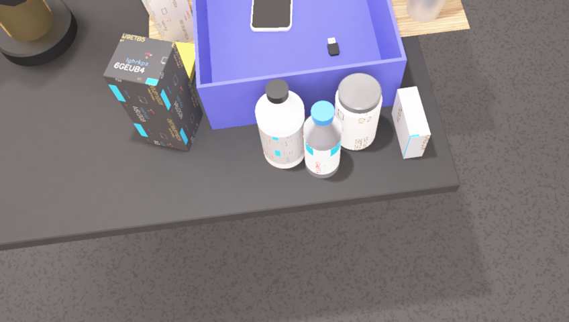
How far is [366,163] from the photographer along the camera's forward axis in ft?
2.611

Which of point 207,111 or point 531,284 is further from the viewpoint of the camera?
point 531,284

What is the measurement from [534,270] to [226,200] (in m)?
0.921

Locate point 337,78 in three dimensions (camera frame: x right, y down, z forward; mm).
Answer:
(77, -120, 750)

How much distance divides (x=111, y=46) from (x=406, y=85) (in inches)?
20.61

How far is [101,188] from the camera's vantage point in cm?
80.5

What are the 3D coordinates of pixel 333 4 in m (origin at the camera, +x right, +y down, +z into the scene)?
(0.089, -0.283, 0.933)

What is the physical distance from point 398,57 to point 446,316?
0.785 m

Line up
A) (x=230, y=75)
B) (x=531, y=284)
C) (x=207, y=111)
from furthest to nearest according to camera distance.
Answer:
(x=531, y=284) > (x=230, y=75) > (x=207, y=111)

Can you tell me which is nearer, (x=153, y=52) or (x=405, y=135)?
(x=153, y=52)

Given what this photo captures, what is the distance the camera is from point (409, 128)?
73.7 centimetres

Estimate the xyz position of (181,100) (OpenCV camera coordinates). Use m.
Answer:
(-0.149, -0.088, 0.748)

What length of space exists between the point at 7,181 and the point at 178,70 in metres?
0.349

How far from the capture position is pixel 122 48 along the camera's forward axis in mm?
686

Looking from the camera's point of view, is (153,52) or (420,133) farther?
(420,133)

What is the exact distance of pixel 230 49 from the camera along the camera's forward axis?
903 mm

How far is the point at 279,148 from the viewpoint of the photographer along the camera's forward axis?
0.740 m

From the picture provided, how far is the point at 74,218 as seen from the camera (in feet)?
2.577

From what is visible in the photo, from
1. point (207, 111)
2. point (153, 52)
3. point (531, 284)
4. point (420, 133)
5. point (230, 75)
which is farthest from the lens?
point (531, 284)

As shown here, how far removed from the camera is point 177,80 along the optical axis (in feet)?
2.358

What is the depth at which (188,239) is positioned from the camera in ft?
4.598

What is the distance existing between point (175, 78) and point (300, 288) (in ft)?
2.565

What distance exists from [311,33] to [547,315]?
3.016 feet
